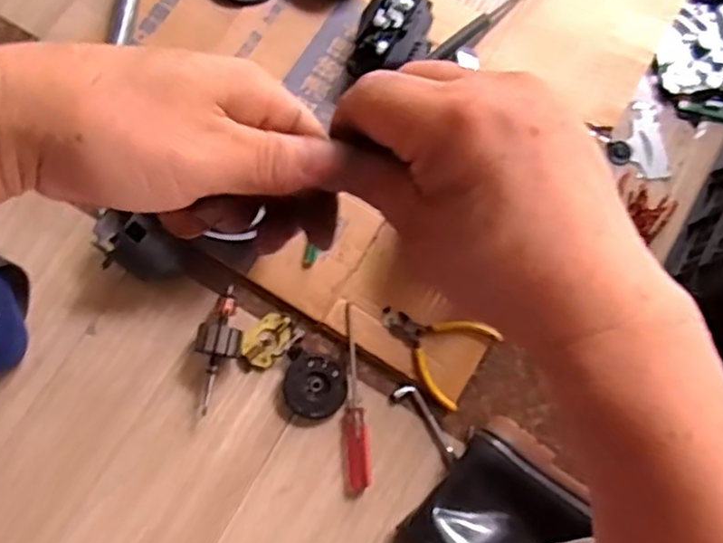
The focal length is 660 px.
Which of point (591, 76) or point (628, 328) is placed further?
point (591, 76)

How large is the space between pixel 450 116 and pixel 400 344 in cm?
55.3

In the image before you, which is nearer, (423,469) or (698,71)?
(423,469)

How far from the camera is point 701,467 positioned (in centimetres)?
20.6

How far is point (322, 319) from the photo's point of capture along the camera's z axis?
0.743m

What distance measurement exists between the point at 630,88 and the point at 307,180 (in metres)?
0.694

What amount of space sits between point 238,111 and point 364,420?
21.53 inches

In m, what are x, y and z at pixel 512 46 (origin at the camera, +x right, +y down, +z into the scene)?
(0.190, -0.283, 0.842)

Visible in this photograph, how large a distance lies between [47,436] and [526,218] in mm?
649

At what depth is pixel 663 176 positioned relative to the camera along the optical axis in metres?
0.834

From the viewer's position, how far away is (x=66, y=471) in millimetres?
688

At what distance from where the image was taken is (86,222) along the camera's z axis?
0.754m

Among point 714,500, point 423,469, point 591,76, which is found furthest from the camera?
point 591,76

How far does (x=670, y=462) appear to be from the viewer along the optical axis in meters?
0.207

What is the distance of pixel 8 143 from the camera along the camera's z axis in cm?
20.7

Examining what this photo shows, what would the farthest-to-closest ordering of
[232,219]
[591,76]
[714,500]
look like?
[591,76] > [232,219] > [714,500]

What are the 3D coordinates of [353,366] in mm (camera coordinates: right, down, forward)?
(-9, 106, 732)

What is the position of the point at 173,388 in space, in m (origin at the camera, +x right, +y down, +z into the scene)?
(-0.207, 0.129, 0.717)

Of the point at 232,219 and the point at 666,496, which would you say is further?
the point at 232,219

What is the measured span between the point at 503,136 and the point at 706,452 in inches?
4.50

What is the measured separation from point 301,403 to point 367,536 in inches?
6.24

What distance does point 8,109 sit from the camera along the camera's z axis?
200mm

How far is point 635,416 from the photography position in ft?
0.690
